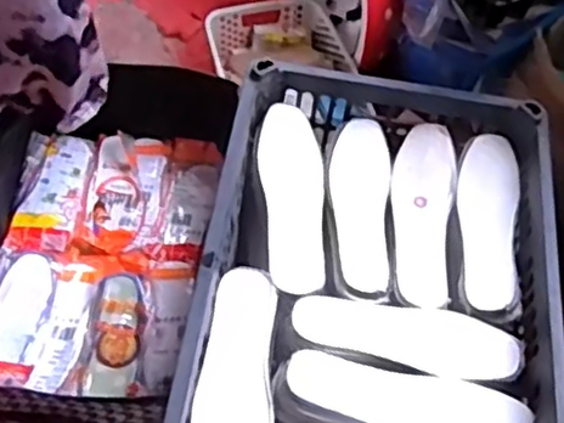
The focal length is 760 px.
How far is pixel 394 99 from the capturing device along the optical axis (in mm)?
882

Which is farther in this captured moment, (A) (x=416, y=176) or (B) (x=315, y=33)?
(B) (x=315, y=33)

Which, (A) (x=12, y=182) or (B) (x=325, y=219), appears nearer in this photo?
(B) (x=325, y=219)

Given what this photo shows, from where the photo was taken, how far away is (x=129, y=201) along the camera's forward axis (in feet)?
3.323

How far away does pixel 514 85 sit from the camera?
1017 millimetres

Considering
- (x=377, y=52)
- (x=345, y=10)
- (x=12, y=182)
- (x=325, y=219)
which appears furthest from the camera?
(x=345, y=10)

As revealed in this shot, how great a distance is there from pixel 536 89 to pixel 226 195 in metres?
0.440

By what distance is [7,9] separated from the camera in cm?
71.0

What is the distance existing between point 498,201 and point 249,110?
0.975ft

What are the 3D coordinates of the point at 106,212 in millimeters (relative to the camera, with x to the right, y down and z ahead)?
(-230, 1, 1001)

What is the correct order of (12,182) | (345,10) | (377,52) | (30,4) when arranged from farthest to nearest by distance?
(345,10) → (377,52) → (12,182) → (30,4)

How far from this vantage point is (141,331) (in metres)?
0.894

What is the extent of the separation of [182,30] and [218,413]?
749 mm

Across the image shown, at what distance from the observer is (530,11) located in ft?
3.092

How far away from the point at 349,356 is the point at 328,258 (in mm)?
113

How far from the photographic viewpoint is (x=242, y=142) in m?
0.812

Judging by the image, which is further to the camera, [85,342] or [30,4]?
[85,342]

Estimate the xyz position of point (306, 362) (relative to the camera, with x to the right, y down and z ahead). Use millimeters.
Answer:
(24, 145, 725)

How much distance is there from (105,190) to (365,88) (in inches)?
14.84

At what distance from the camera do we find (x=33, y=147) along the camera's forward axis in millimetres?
1027

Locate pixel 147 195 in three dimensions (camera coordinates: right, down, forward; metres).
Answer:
(-0.180, -0.022, 1.023)

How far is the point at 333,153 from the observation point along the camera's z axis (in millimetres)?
880

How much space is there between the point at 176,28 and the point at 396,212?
1.975 ft
